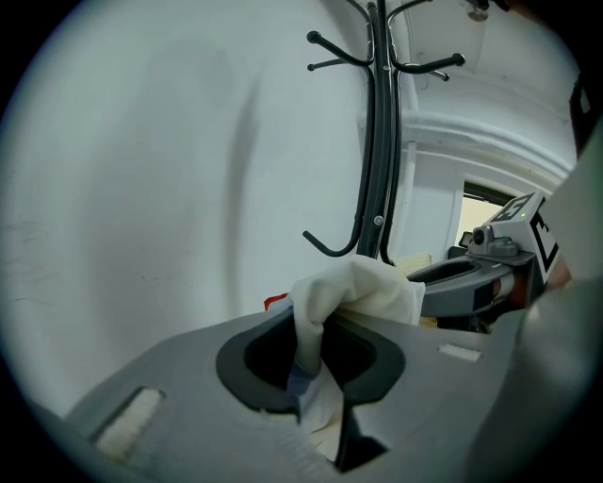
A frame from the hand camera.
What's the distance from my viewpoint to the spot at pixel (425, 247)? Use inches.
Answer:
~50.3 inches
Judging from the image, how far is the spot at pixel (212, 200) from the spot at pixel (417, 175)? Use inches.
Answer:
~72.0 inches
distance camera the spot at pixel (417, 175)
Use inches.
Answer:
~48.7 inches
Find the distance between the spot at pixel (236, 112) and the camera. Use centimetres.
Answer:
~30.9 centimetres
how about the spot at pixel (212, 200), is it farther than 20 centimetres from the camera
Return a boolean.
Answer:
true
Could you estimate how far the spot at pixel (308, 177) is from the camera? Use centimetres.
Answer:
~67.4 centimetres
